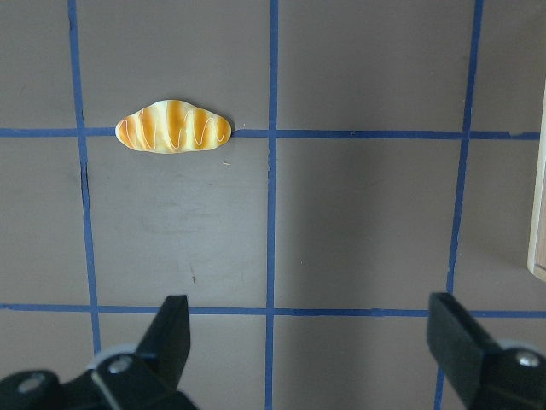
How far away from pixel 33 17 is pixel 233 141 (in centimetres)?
27.5

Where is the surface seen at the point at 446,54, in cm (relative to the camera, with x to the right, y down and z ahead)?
(20.1, -17.9, 46.4)

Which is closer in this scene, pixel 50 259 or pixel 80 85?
pixel 80 85

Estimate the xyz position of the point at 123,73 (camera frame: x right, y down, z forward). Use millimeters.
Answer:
(-181, -159, 472)

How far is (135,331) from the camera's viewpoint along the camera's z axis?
52.3 cm

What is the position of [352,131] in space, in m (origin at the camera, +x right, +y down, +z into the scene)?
(0.094, -0.090, 0.479)

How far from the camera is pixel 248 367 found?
1.730 ft

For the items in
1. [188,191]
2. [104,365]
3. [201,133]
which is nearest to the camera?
[104,365]

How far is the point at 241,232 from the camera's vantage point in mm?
501

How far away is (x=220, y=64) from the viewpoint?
1.538 feet

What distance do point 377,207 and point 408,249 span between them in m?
0.068

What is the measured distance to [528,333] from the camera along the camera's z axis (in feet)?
1.690

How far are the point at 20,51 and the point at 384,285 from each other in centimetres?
53.0

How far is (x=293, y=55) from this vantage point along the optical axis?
467 millimetres

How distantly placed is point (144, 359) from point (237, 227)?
39.9cm

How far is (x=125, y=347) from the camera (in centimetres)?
52.4

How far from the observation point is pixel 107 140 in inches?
19.09

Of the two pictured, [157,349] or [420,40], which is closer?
[157,349]

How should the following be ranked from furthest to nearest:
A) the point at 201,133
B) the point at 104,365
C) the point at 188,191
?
the point at 188,191 → the point at 201,133 → the point at 104,365

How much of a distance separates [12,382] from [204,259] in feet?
1.374

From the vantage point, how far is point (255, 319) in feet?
1.697

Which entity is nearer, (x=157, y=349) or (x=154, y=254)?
(x=157, y=349)

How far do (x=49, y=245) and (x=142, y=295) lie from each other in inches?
5.29
